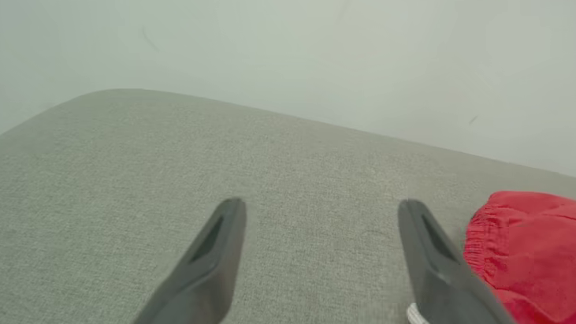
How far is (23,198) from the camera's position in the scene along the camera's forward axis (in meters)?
0.288

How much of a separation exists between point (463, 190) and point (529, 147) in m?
0.410

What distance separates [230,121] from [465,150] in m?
0.470

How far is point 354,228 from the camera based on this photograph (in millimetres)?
294

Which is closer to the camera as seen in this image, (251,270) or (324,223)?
(251,270)

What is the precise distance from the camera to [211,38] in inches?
26.28

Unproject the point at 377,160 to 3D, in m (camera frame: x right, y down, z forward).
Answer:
(0.097, -0.002, 0.410)

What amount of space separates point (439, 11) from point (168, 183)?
516mm

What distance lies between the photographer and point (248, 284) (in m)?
0.237

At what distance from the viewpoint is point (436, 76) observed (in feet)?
2.144

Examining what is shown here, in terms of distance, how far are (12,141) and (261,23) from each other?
16.14 inches

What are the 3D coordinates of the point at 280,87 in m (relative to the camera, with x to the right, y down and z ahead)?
(-0.010, -0.131, 0.691)

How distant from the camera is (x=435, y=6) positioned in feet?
2.006

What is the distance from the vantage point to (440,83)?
65.7 centimetres

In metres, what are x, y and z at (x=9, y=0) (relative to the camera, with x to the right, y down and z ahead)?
(-0.465, -0.270, 0.673)

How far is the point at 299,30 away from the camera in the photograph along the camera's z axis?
64.9 cm

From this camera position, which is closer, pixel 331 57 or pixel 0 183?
pixel 0 183

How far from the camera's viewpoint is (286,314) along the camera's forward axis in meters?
0.222

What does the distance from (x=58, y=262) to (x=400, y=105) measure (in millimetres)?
584

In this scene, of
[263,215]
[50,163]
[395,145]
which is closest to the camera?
[263,215]

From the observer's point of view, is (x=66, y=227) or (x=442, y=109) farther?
(x=442, y=109)

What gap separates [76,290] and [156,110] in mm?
275

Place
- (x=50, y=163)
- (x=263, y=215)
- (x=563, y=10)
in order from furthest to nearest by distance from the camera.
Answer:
(x=563, y=10) > (x=50, y=163) > (x=263, y=215)
